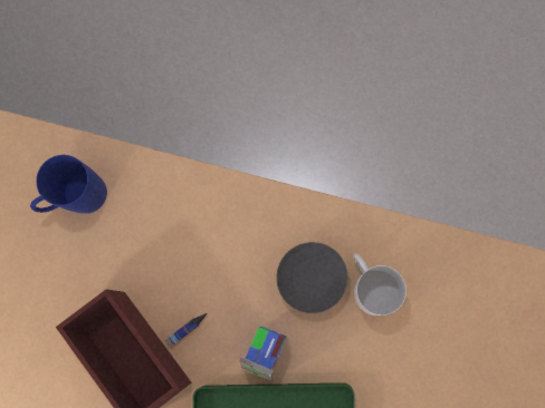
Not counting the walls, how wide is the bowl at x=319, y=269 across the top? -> 13.9 centimetres
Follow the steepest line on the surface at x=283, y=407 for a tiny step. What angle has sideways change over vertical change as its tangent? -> 90 deg
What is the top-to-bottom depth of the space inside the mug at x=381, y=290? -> 8.9 centimetres
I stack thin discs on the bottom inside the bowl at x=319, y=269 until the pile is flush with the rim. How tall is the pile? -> 3.9 centimetres
